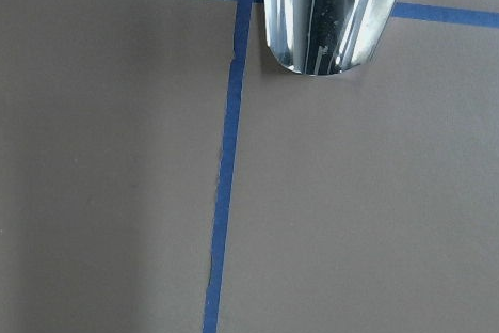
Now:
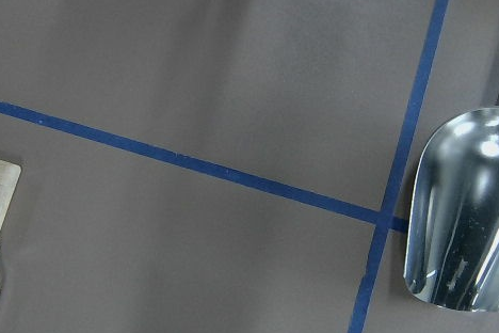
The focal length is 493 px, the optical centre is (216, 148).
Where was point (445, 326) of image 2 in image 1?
[322, 94]
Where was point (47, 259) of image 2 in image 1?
out of view
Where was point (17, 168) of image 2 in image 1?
out of view
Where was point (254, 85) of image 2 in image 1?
out of view
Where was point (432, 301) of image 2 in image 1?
[304, 71]
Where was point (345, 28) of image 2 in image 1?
out of view
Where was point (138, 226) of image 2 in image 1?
out of view
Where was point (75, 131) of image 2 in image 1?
out of view
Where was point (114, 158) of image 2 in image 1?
out of view
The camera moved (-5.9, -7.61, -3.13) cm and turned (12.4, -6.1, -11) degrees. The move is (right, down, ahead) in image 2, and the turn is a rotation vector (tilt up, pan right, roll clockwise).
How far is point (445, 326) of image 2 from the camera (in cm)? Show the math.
Same point in image 1: (322, 94)
Lens distortion: small
With the camera's turn undone = (322, 94) rotated by (-12.4, 6.1, 11) degrees = (377, 228)
Disparity in y = 228 − 326 = -98 px
Pixels from centre = 228 − 148 = 80 px
Depth = (focal length × move down − pixels from centre × move ahead) / disparity = (493 × (-7.61) − 80 × (-3.13)) / (-98) = (-3751.73 − (-250.4)) / (-98) = -3501.33 / (-98) = 35.7 cm
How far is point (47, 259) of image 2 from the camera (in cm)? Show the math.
Same point in image 1: out of view, so can't triangulate
Estimated depth ≈ 39.2 cm
